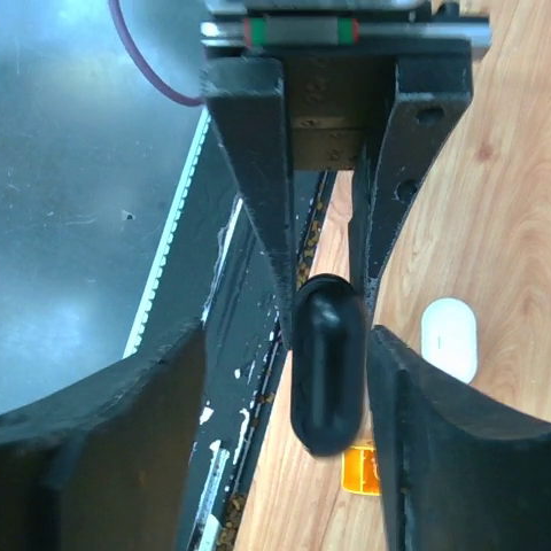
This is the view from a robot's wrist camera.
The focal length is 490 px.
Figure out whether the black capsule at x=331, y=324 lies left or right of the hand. right
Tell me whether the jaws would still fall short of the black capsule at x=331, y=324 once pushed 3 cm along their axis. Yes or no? No.
